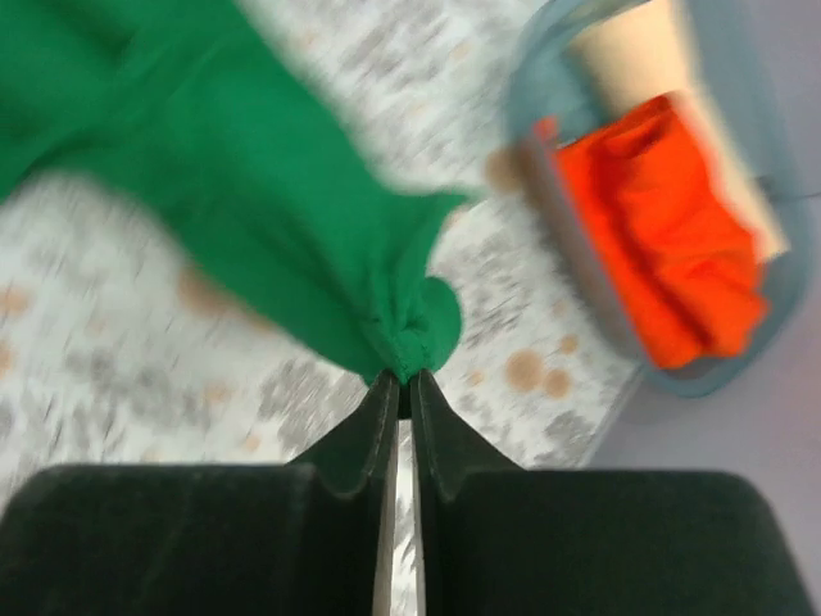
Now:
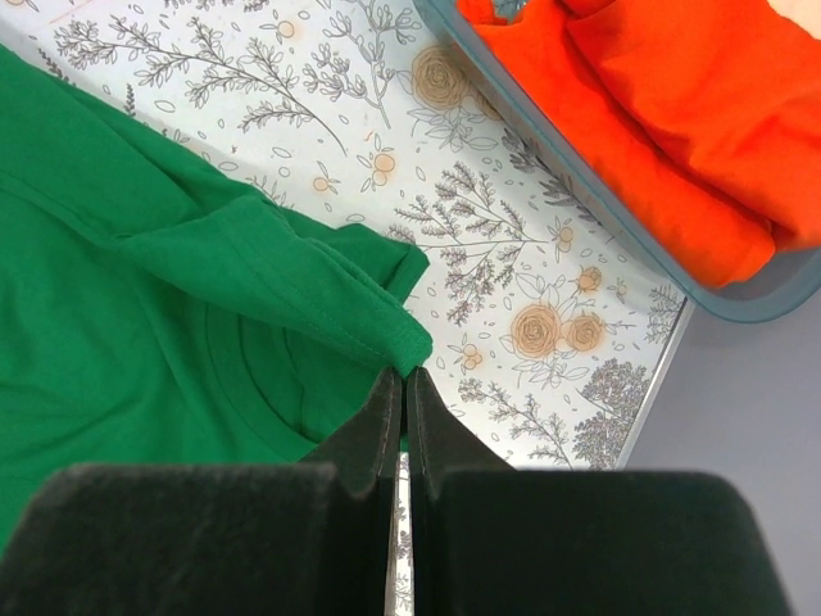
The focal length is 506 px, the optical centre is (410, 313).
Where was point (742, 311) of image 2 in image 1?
[675, 386]
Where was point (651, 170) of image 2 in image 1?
[633, 271]
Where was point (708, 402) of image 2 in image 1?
[634, 462]
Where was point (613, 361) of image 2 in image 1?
[572, 412]
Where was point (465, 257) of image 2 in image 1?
[487, 299]
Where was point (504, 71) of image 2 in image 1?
[563, 176]
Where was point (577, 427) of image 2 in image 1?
[535, 458]
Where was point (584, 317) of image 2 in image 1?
[559, 371]
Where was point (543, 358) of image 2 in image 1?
[524, 393]
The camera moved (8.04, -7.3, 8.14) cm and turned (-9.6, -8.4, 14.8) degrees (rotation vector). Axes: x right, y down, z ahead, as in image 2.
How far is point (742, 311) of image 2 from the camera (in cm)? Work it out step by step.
Match in image 1: (675, 386)
Lens distortion: small
With the camera's turn undone = (675, 386) rotated by (9.6, 8.4, -14.8) degrees = (778, 217)
Disparity in y = 217 − 311 = -94 px
Pixels from centre = 217 − 313 = -96 px
Depth = (focal length × move down − pixels from centre × move ahead) / disparity = (506 × (-7.3) − (-96) × 8.14) / (-94) = (-3693.8 − (-781.44)) / (-94) = -2912.36 / (-94) = 31.0 cm
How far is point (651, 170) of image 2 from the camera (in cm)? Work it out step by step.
Match in image 1: (633, 271)
Lens distortion: small
With the camera's turn undone = (633, 271) rotated by (9.6, 8.4, -14.8) degrees = (706, 104)
Disparity in y = 104 − 170 = -66 px
Pixels from centre = 104 − 313 = -209 px
Depth = (focal length × move down − pixels from centre × move ahead) / disparity = (506 × (-7.3) − (-209) × 8.14) / (-66) = (-3693.8 − (-1701.26)) / (-66) = -1992.54 / (-66) = 30.2 cm
